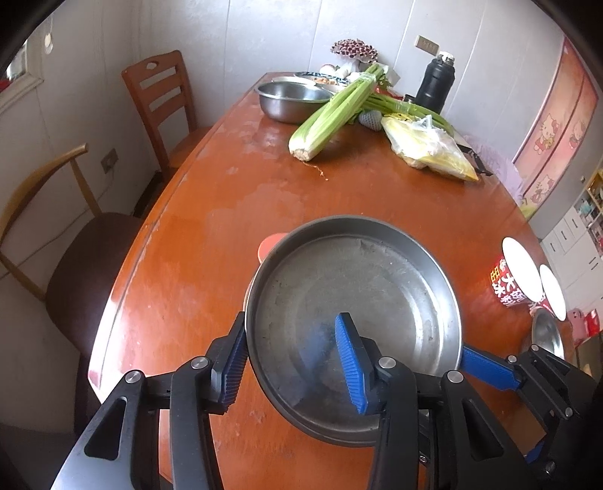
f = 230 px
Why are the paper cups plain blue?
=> They aren't plain blue; the visible cup is red with a white pattern.
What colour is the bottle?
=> The bottle is black.
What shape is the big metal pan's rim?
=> Round, like a circle.
Guess how far the orange table at (181,264) is from the lens. Roughly is fine.
=> about 209 millimeters
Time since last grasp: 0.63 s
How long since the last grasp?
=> It has been 0.63 s since the last grasp.
